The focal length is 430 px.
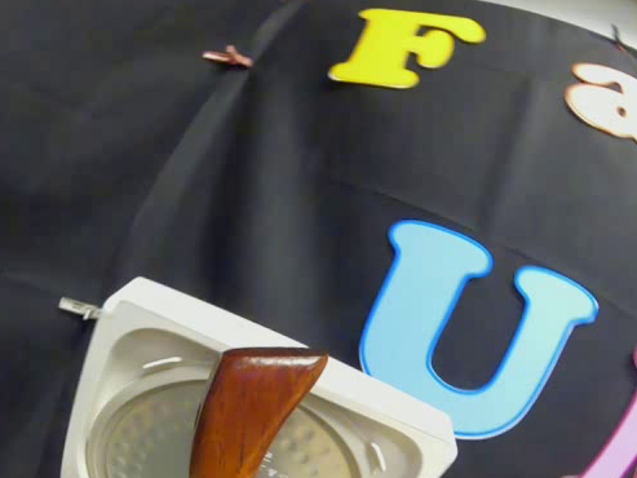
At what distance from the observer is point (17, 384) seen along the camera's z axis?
673 mm

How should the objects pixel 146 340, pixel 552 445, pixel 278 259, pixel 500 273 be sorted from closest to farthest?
pixel 146 340
pixel 552 445
pixel 500 273
pixel 278 259

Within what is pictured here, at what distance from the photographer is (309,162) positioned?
788 millimetres

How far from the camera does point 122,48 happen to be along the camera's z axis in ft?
2.80

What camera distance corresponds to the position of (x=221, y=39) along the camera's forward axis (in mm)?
1087

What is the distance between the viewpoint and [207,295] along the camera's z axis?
29.82 inches

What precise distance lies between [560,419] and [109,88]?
3.644 ft

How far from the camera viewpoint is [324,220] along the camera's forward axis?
73.7 cm

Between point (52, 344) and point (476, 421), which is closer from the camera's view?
point (476, 421)

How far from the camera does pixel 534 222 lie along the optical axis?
632 mm

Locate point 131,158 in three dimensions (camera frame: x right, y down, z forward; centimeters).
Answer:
(-41.2, -23.2, 88.2)

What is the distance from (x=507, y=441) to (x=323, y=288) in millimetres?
400

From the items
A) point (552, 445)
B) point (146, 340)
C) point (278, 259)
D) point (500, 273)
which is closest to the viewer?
point (146, 340)

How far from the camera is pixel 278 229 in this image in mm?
754

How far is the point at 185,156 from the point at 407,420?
0.84 meters

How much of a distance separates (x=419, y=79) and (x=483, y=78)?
0.14 metres

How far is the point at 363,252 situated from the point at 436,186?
7.33 inches

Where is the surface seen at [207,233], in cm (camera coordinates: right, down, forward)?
(-21.7, -1.6, 80.6)

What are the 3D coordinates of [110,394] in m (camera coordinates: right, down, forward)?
(-0.115, 0.096, 0.195)

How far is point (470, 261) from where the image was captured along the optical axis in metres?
0.61

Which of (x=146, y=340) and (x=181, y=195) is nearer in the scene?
(x=146, y=340)

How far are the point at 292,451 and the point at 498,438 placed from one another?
0.41 meters

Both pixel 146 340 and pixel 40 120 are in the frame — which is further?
pixel 40 120
